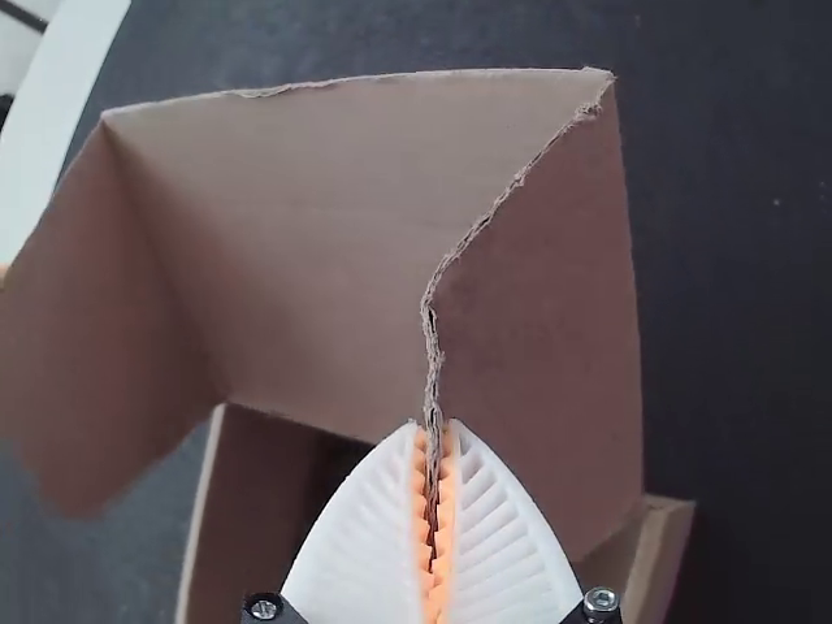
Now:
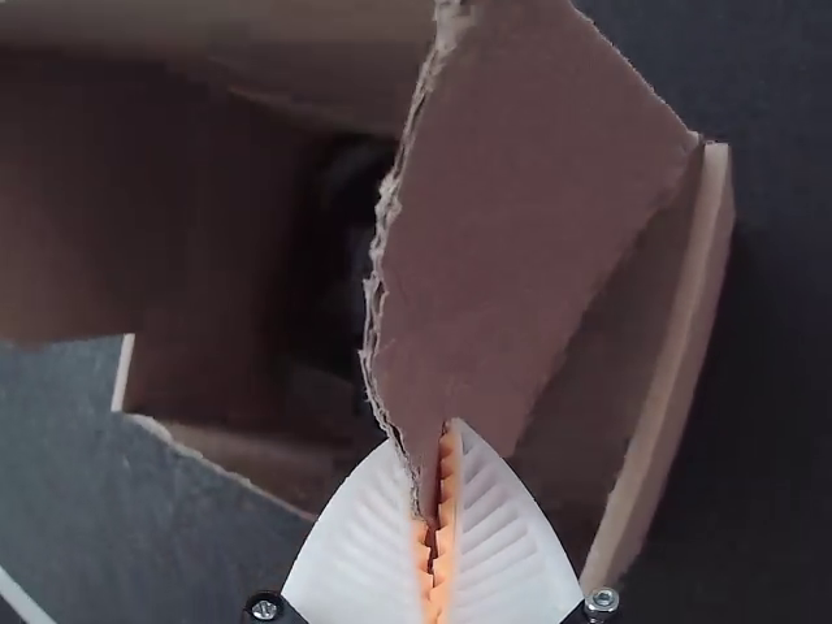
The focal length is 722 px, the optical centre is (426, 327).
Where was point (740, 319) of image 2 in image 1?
[697, 585]
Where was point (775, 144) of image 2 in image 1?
[739, 425]
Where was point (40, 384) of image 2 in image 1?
[85, 589]
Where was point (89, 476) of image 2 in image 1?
out of view
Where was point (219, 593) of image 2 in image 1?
out of view
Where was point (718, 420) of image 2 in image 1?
out of view
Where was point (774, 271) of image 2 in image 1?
[729, 542]
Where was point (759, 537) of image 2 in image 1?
out of view
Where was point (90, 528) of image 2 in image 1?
out of view
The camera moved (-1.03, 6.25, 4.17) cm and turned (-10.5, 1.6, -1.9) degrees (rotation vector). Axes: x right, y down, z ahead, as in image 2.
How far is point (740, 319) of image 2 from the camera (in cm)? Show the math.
Match in image 1: (697, 585)
Lens distortion: too large to triangulate
Estimated depth ≈ 22.9 cm
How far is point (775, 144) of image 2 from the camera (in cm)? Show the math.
Match in image 1: (739, 425)
Lens distortion: too large to triangulate
Estimated depth ≈ 22.6 cm
